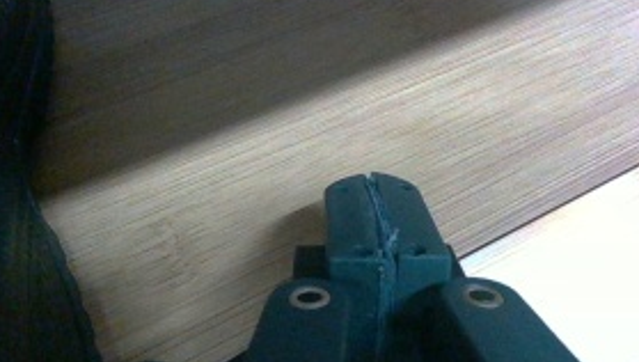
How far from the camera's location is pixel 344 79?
0.145 m

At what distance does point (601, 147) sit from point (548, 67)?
0.029m

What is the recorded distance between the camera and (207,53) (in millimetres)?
151

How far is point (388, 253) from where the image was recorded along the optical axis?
0.076 meters

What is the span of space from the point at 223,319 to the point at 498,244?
6.6 centimetres

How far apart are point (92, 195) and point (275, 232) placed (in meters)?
0.048

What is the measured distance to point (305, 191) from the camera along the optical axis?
12.5 centimetres

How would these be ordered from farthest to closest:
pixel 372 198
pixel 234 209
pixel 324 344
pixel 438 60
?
pixel 438 60 → pixel 234 209 → pixel 372 198 → pixel 324 344

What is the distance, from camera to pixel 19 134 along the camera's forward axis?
12.8 centimetres

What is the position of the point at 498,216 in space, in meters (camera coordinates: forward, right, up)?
(0.120, 0.043, -0.009)

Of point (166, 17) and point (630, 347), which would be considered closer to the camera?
point (630, 347)

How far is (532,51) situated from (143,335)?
0.131 meters

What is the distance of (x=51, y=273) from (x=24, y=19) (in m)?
0.080

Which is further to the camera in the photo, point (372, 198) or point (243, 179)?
point (243, 179)

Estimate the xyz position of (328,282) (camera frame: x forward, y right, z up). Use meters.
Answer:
(0.074, 0.001, -0.015)

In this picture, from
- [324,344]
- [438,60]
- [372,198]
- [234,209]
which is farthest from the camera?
[438,60]

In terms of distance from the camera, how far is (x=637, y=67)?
0.145 metres

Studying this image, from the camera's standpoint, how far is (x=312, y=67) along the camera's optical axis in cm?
14.7

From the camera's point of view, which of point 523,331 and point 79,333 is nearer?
point 523,331

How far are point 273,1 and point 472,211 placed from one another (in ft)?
0.307

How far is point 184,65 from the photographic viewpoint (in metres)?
0.149

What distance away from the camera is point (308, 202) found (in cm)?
12.4

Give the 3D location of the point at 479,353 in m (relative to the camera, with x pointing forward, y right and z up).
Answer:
(0.060, 0.020, -0.021)
